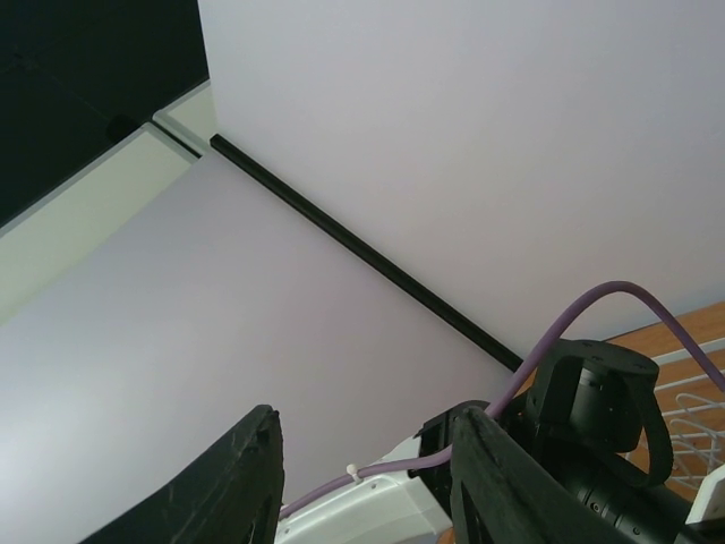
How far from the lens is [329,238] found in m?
1.10

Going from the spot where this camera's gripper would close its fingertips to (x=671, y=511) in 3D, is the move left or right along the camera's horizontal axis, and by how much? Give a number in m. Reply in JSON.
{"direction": "right", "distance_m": 0.180}

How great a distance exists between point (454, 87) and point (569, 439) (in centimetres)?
47.4

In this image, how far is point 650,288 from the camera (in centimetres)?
65.4

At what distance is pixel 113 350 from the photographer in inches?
35.38

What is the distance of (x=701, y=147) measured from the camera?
47.2cm

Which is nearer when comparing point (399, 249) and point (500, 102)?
point (500, 102)

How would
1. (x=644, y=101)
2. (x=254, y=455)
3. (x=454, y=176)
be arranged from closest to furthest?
(x=254, y=455) < (x=644, y=101) < (x=454, y=176)

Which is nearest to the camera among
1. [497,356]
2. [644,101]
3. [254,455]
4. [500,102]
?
[254,455]

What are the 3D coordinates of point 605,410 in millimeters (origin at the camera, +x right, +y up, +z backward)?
(159, -92, -288)

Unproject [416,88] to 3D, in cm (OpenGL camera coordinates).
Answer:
(7.9, 26.4, -64.5)

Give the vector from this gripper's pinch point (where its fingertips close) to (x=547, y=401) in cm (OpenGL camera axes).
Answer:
(12.6, -5.8, -20.6)

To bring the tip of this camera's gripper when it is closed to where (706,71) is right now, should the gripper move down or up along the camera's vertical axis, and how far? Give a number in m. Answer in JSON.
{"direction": "up", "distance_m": 0.223}

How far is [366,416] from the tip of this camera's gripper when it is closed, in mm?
913

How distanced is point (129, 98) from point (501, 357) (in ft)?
9.37

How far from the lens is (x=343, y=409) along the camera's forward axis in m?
0.96

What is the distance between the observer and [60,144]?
264.7 cm

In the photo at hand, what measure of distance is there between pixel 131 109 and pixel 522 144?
9.506 feet

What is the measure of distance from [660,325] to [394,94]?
53.3 cm

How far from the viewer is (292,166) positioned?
101.8 cm

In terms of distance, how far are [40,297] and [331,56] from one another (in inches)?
30.14

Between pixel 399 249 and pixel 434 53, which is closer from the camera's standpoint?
pixel 434 53

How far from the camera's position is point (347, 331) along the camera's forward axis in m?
1.02

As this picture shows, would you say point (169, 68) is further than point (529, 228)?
Yes

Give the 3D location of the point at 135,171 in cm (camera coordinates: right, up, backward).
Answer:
(-63.0, 27.3, -122.2)

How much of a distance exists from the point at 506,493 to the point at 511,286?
0.84m

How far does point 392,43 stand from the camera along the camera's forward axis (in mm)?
612
